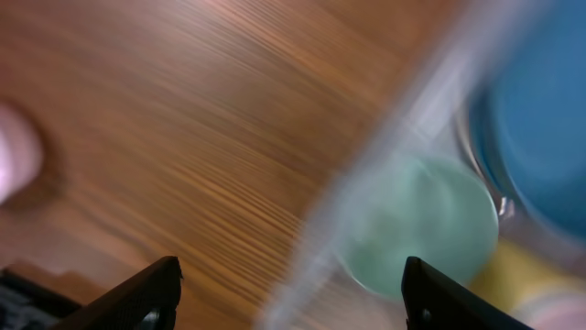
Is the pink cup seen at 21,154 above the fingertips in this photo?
yes
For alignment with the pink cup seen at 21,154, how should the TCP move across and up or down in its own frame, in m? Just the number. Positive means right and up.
-0.271, -0.047
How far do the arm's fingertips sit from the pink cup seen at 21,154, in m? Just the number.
0.339
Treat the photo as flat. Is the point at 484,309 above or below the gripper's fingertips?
below
